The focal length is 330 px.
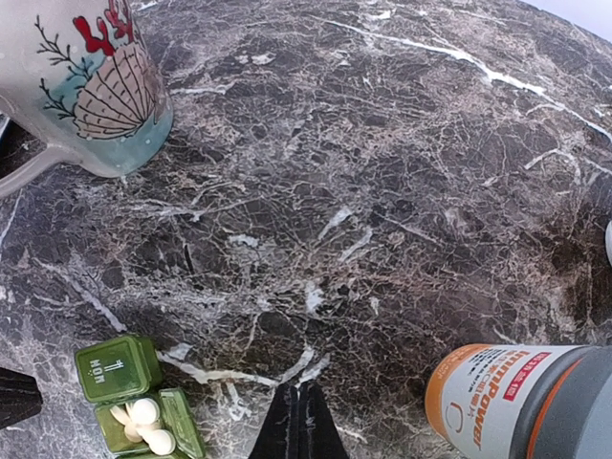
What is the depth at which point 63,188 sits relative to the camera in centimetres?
18.7

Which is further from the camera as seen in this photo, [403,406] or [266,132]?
[266,132]

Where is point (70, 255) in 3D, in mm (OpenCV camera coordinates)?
(-143, 16, 173)

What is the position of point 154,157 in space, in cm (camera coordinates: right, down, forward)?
(-8.9, -4.6, 18.9)

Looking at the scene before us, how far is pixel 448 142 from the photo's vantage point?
0.182 m

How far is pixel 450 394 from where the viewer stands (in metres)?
0.111

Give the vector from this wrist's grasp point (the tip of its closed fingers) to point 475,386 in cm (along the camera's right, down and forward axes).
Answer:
(6.4, 0.4, 0.3)

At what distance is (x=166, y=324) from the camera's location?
159 mm

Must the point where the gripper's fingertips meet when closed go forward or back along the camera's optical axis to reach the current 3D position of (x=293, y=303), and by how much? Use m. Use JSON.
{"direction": "forward", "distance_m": 0.066}

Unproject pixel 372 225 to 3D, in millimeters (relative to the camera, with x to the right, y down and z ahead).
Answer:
(40, -3, 169)

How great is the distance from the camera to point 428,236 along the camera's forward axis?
0.166 meters

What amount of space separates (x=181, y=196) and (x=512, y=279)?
0.639ft

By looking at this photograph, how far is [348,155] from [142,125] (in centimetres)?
11.8

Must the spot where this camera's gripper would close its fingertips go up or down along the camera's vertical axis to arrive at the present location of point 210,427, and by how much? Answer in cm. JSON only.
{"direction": "down", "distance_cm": 4.8}

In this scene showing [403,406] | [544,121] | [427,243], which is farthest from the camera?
[544,121]

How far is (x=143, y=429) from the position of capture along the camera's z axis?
0.122m

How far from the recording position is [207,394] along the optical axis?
0.483ft

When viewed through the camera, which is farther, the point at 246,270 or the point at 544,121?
the point at 544,121

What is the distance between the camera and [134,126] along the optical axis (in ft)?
0.515

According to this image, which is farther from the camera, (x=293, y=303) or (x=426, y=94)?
(x=426, y=94)

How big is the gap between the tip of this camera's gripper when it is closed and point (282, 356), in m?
0.060

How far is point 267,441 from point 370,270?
112 millimetres

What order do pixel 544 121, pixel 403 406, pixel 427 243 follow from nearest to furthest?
pixel 403 406
pixel 427 243
pixel 544 121

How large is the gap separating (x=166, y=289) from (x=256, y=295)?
1.95 inches

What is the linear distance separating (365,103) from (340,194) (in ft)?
0.215

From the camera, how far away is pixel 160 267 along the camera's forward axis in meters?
0.168

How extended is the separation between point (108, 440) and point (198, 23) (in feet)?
0.970
